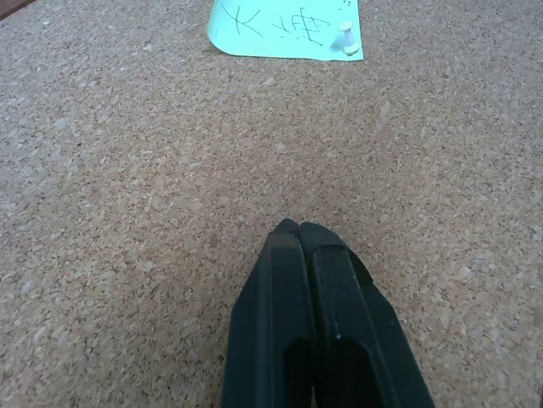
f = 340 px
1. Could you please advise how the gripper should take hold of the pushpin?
Grip the pushpin gently by its head and pull it straight out, keeping clear of the sharp point.
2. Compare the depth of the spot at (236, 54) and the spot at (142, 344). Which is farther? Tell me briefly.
Looks like the spot at (236, 54).
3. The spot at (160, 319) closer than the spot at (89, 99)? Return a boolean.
True
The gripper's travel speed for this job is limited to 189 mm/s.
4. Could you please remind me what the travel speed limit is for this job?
The travel speed limit for this job is 189 mm/s.
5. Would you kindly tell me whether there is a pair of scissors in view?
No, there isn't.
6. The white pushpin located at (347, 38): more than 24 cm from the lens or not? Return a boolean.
False
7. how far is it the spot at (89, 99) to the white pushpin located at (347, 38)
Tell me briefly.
Around 11.5 cm.
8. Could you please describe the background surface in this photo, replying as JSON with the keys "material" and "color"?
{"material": "cork", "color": "speckled tan-brown"}
